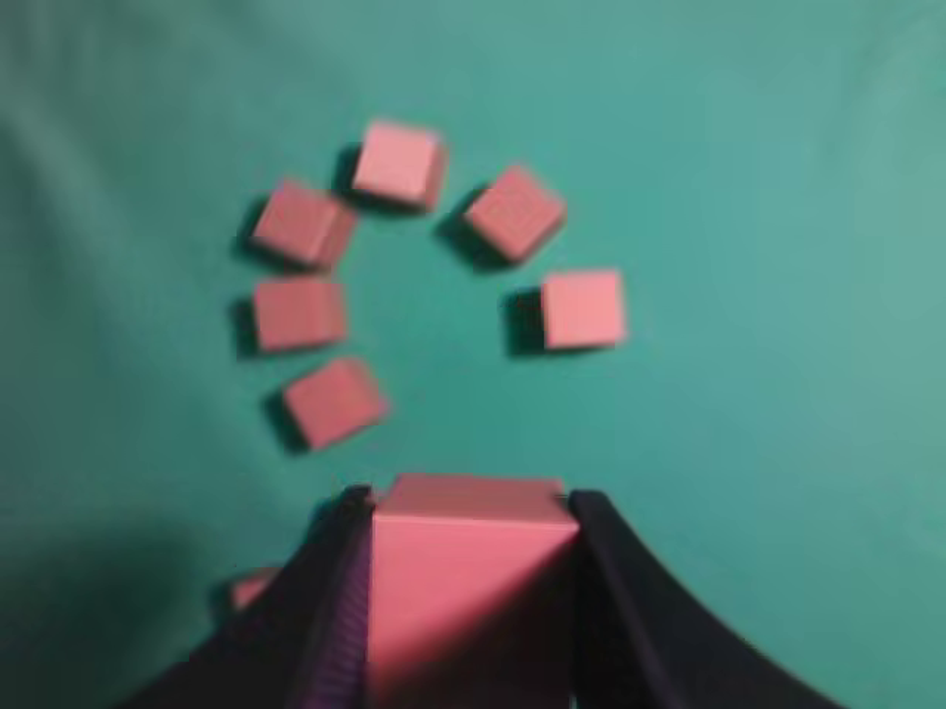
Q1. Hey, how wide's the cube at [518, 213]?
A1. 3.2 centimetres.

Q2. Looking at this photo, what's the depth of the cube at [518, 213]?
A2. 31.0 centimetres.

